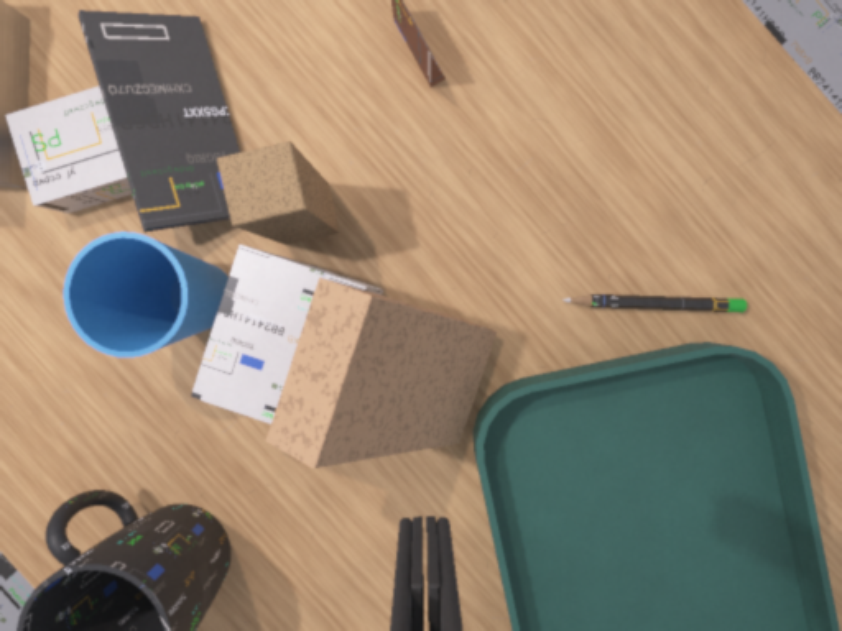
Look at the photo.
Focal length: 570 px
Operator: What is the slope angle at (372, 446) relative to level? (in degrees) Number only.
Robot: 61
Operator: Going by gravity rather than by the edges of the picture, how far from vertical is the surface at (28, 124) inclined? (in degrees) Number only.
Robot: 90
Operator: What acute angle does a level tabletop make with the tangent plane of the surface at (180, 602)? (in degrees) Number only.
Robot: 89
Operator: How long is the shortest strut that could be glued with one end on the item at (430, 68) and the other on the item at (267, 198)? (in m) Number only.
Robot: 0.094
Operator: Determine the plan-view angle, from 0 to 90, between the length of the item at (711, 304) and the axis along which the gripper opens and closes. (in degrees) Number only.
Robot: 3
